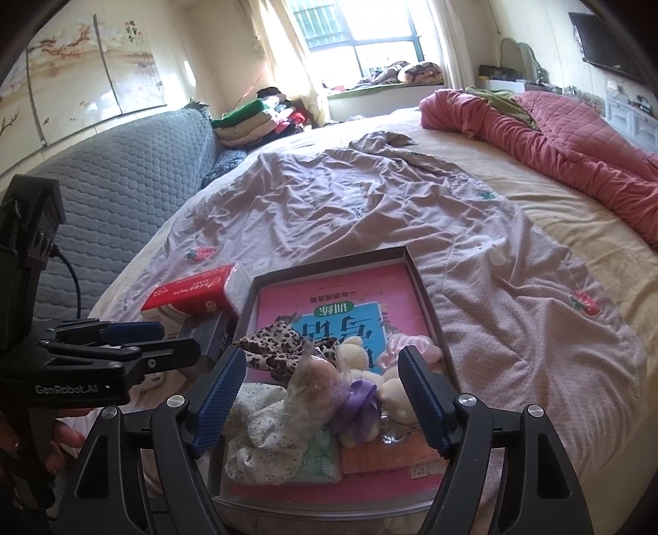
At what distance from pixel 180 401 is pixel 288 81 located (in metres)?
2.900

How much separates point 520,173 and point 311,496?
805 millimetres

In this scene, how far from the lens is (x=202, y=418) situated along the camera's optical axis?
68 millimetres

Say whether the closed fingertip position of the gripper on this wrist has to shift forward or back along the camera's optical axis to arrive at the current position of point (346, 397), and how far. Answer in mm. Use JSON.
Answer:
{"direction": "forward", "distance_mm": 48}

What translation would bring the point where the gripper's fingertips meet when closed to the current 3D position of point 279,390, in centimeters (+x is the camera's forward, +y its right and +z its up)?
(6.7, -3.8, -5.4)

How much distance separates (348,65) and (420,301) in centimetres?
367.1

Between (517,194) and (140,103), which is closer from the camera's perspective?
(517,194)

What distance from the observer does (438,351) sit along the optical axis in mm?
215

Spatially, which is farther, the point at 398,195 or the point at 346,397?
the point at 398,195

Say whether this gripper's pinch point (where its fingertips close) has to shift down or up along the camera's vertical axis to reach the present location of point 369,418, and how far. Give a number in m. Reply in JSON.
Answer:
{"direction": "down", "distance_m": 0.062}

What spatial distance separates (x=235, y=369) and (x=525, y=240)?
1.317 ft

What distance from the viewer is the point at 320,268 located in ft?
1.199

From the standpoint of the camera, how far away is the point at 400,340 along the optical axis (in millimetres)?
234

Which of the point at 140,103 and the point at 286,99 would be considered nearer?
the point at 140,103

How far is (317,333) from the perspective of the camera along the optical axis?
0.997 feet

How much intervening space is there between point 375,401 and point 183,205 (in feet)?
4.186

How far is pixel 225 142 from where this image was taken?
1658 mm

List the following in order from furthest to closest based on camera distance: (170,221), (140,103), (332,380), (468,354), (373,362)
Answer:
(140,103) > (170,221) > (373,362) > (468,354) > (332,380)

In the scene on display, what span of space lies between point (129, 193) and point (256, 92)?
2.153 meters

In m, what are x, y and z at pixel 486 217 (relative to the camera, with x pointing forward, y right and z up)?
(0.379, 0.290, 0.115)

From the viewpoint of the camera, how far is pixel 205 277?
0.340 metres

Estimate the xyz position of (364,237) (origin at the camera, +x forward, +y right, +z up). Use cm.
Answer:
(41.4, 6.6, 7.4)

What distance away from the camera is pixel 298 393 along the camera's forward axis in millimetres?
168

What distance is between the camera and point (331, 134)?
124.0 centimetres

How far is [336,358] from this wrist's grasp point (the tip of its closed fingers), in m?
0.101

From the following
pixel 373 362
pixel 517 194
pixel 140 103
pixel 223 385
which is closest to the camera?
pixel 223 385

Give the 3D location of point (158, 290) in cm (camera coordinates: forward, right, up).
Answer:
(36.0, -27.9, -1.5)
